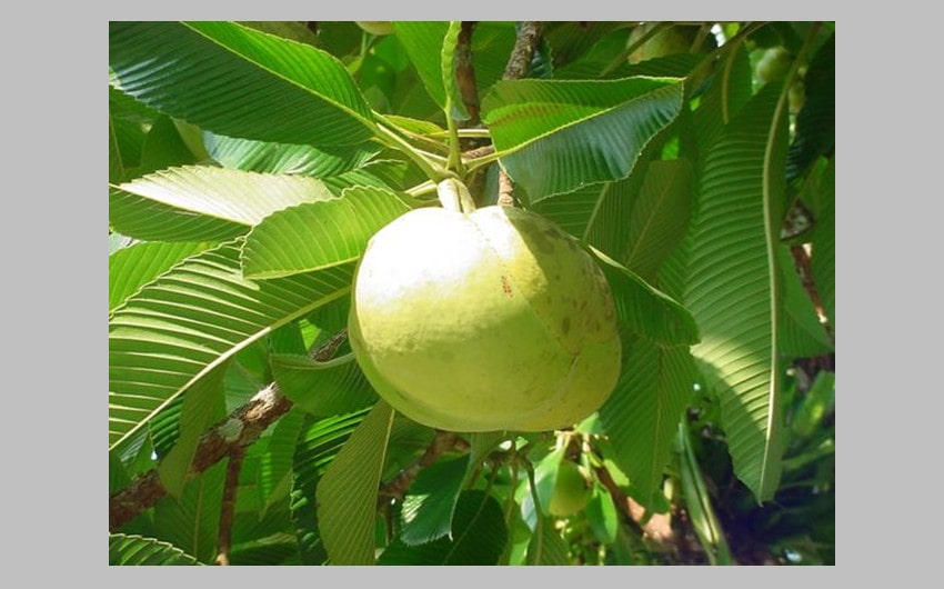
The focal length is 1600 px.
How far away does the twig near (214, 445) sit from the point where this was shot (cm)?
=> About 79.2 centimeters.
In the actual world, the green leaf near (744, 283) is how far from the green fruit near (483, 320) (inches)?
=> About 9.7 inches.
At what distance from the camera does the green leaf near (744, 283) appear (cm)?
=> About 82.7 centimeters.
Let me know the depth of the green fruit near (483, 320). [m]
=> About 0.621 meters.
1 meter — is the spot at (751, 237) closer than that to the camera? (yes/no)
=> Yes.
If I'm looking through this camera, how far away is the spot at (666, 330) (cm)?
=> About 71.8 centimeters.
